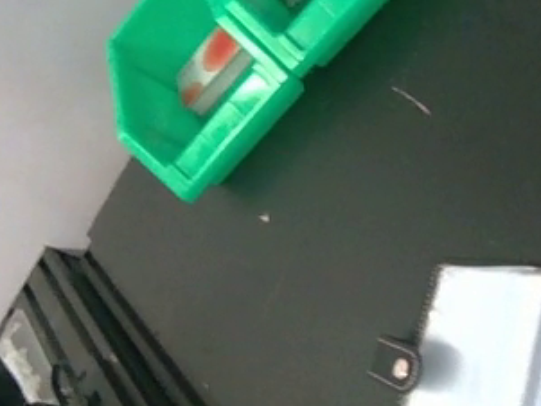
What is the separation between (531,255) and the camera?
1.000 feet

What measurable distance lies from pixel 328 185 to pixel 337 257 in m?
0.05

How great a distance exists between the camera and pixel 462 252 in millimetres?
336

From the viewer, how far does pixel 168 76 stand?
0.62 meters

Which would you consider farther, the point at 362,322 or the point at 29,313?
the point at 29,313

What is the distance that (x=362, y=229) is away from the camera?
0.40 metres

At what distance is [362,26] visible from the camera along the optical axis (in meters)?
0.47

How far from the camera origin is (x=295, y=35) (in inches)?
17.97

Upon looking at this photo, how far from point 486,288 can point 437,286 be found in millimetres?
29

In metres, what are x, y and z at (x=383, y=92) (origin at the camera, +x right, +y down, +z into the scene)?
(0.071, -0.069, 0.435)

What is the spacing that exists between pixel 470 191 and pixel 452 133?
0.04 meters

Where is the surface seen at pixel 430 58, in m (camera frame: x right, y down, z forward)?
(0.096, -0.087, 0.414)

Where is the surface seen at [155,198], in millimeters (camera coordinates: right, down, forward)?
(-95, -4, 616)

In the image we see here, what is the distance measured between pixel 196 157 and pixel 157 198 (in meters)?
0.13

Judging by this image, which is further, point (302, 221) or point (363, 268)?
point (302, 221)

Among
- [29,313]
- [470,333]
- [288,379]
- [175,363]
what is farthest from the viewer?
[29,313]

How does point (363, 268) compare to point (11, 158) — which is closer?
point (363, 268)

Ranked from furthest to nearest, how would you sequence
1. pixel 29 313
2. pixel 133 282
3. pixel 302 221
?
pixel 29 313 → pixel 133 282 → pixel 302 221

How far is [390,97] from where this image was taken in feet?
1.41

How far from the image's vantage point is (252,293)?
45.6cm

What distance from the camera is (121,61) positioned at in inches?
23.18

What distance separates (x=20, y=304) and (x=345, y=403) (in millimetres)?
463

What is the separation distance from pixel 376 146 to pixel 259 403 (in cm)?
16.5
